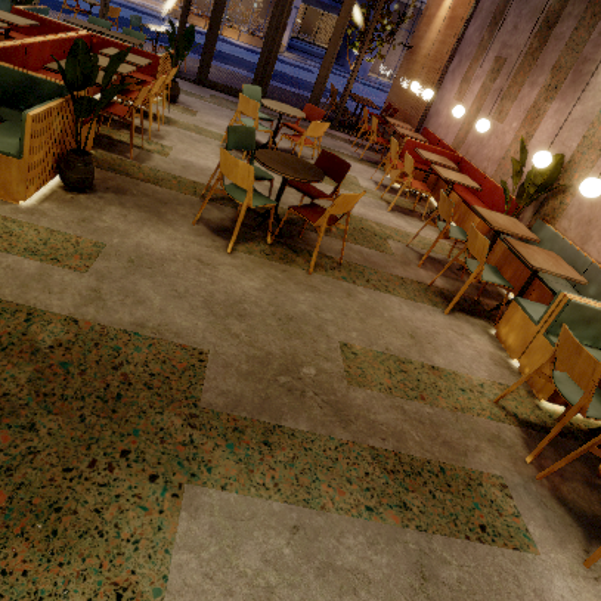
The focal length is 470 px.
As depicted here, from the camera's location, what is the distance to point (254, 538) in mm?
2305

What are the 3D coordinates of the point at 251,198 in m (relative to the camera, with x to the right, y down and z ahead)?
(-0.46, -0.95, 4.26)

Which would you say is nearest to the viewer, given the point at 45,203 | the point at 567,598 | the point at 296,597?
the point at 296,597

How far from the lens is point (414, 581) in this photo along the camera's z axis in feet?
8.00

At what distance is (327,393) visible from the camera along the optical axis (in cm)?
330

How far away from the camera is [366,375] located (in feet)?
11.9

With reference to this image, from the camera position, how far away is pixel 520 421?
3.83 m

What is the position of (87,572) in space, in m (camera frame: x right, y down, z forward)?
(-0.84, 1.05, 1.94)

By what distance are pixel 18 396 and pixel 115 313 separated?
0.88 metres

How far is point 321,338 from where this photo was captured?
380 cm

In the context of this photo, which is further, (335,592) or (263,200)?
(263,200)

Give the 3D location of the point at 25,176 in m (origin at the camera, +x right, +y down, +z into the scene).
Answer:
(-2.28, -1.03, 3.70)

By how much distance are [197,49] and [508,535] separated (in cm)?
2002

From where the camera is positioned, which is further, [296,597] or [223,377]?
[223,377]

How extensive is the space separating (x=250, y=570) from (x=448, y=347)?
278 centimetres

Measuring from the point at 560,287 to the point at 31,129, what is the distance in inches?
217

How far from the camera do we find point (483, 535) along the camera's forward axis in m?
2.82

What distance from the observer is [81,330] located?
2.95 metres

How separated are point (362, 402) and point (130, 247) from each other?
225 centimetres

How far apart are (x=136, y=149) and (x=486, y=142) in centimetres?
597

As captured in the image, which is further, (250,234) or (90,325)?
(250,234)

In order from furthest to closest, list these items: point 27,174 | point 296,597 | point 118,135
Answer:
point 118,135 → point 27,174 → point 296,597

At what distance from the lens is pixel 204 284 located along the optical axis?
3.84m
